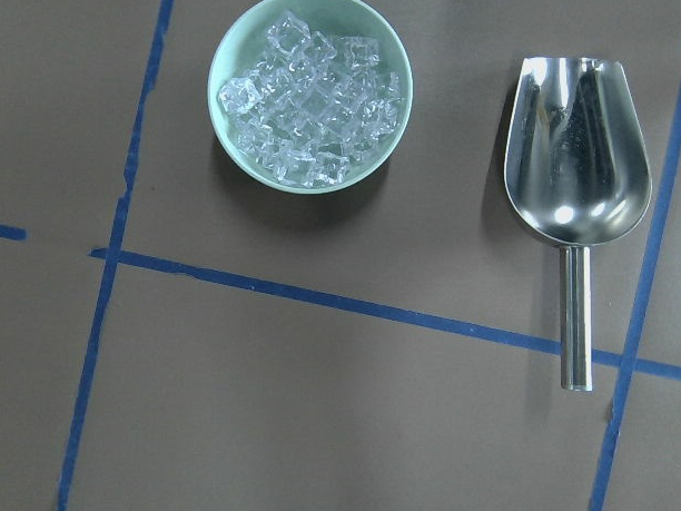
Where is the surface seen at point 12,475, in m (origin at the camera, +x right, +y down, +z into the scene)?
(-0.260, 0.175, 0.406)

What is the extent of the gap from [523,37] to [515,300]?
0.199 m

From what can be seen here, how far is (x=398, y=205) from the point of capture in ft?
1.290

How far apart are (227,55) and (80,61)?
137 mm

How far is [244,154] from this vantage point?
13.84 inches

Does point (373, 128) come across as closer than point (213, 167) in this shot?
Yes

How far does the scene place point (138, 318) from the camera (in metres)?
0.401

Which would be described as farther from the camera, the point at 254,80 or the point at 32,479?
the point at 32,479

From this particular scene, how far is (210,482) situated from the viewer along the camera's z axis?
400mm

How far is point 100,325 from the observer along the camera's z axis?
40.2 centimetres

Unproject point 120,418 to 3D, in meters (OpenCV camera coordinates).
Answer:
(-0.172, 0.127, 0.402)

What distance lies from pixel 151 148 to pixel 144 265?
9.1cm

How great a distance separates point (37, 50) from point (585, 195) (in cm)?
43.1

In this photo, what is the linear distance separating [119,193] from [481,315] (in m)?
0.295

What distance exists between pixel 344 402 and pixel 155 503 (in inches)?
6.64

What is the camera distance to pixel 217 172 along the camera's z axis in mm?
399

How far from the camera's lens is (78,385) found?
40.3cm

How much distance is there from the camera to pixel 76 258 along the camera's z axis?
0.403 metres

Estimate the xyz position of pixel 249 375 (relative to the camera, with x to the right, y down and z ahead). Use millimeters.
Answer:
(-70, 93, 398)

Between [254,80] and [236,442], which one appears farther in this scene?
[236,442]

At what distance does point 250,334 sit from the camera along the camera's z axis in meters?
0.398
